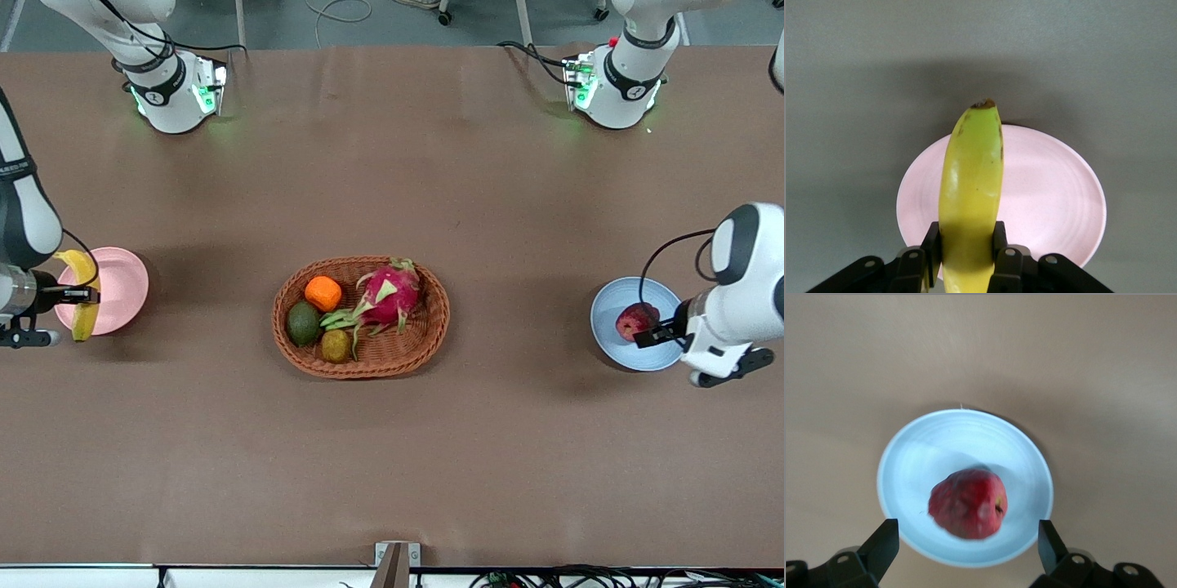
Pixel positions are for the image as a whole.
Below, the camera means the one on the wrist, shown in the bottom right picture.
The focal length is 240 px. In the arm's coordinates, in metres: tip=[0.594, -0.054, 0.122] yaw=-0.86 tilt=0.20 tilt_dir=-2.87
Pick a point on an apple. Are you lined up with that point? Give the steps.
Apple: pixel (967, 503)
Where the gripper would land: (977, 495)
Error right in the picture ≈ -0.009 m
Error up in the picture ≈ -0.007 m
Picture right, in the arm's axes = (cos(yaw), sin(yaw)) = (cos(-0.86), sin(-0.86)) = (0.652, -0.758)
Picture up, in the arm's axes = (-sin(yaw), cos(yaw)) = (0.758, 0.652)
Move = error right × picture right + error up × picture up = -0.009 × (0.652, -0.758) + (-0.007) × (0.758, 0.652) = (-0.011, 0.002) m
New position = tip + move = (0.594, -0.054) + (-0.011, 0.002) = (0.583, -0.052) m
Length of the move = √((-0.011)² + 0.002²) = 0.011 m
Lined up (within 0.02 m)? 0.011 < 0.02, so yes
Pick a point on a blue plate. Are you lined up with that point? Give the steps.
Blue plate: pixel (962, 447)
Where the gripper would land: (977, 495)
Error right in the picture ≈ -0.023 m
Error up in the picture ≈ 0.027 m
Picture right, in the arm's axes = (cos(yaw), sin(yaw)) = (cos(-0.86), sin(-0.86)) = (0.652, -0.758)
Picture up, in the arm's axes = (-sin(yaw), cos(yaw)) = (0.758, 0.652)
Move = error right × picture right + error up × picture up = -0.023 × (0.652, -0.758) + 0.027 × (0.758, 0.652) = (0.005, 0.035) m
New position = tip + move = (0.594, -0.054) + (0.005, 0.035) = (0.599, -0.019) m
Length of the move = √(0.005² + 0.035²) = 0.035 m
Lined up (within 0.02 m)? 0.035 ≥ 0.02, so no
